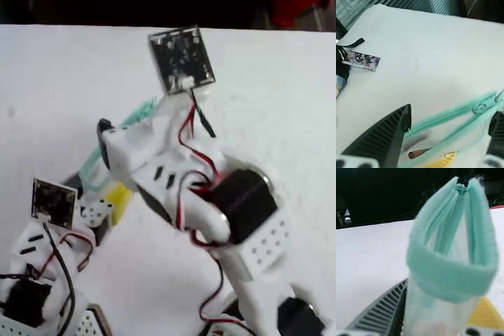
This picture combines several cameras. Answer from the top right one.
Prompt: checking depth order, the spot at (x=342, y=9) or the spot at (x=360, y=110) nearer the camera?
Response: The spot at (x=360, y=110).

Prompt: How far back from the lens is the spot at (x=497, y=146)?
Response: 8.7 centimeters.

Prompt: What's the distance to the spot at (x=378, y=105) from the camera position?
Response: 45.2 centimeters.

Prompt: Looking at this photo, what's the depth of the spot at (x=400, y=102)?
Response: 43.6 centimeters.

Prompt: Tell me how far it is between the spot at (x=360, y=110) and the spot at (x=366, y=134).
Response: 38.8 centimeters.

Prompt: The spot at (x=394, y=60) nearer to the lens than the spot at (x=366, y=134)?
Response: No.

